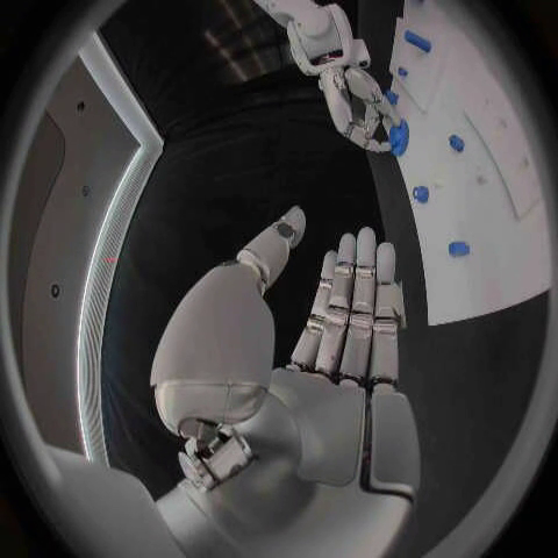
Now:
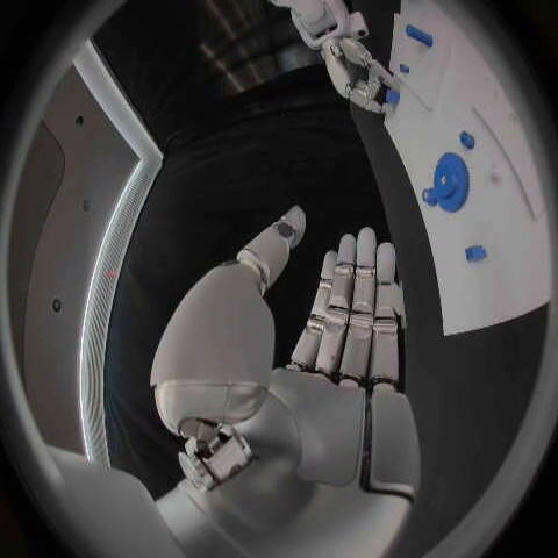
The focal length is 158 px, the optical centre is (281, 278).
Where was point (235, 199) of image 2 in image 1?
[235, 188]
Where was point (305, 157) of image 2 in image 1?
[305, 150]
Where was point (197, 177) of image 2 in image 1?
[197, 165]
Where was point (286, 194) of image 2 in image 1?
[286, 187]
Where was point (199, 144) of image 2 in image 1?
[200, 132]
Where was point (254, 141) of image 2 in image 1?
[255, 131]
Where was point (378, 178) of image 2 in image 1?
[375, 176]
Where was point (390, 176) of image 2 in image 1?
[386, 174]
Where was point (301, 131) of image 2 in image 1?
[303, 124]
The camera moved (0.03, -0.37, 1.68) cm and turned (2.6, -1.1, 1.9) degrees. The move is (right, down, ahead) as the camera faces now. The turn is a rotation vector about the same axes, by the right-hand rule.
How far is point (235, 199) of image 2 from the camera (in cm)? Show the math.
In image 1: (235, 188)
Lens distortion: too large to triangulate
Depth by eye ≈ 82.4 cm
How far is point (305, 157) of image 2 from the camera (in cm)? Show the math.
In image 1: (305, 150)
Lens distortion: too large to triangulate
Depth by eye ≈ 84.3 cm
